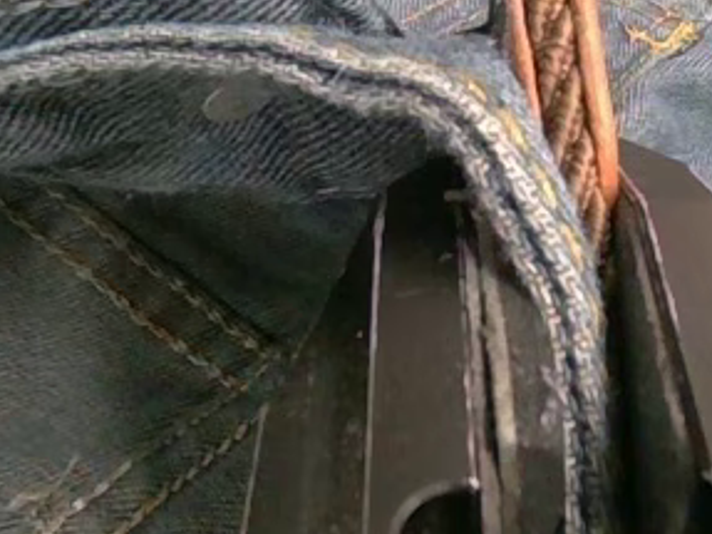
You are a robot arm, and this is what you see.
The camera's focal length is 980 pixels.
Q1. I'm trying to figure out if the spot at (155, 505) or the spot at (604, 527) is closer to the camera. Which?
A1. The spot at (604, 527)

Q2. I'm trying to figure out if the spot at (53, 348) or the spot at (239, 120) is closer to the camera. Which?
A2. The spot at (239, 120)

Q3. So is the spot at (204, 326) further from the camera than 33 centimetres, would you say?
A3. No

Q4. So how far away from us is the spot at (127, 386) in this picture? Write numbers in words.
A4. Fifteen centimetres

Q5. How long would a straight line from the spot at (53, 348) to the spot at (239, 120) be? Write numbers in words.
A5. Seven centimetres

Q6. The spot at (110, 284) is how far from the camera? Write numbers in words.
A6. Sixteen centimetres

